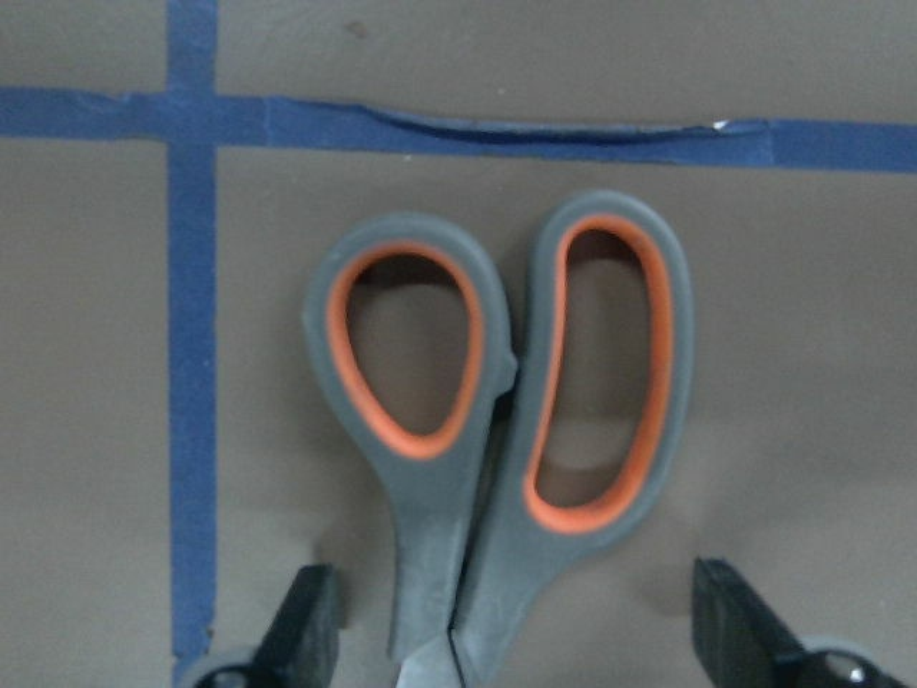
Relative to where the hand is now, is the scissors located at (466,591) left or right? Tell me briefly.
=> From what I can see, left.
